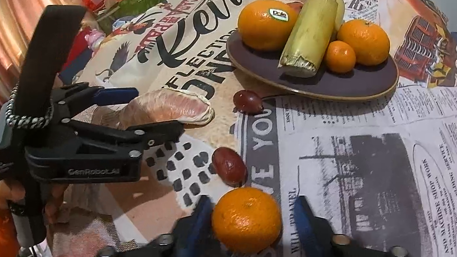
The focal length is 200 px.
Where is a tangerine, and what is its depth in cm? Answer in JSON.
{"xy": [247, 222], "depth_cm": 9.5}
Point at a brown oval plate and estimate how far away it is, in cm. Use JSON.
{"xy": [365, 83], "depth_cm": 16.4}
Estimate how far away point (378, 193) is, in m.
0.121
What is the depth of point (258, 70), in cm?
18.0
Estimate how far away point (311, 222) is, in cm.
9.0
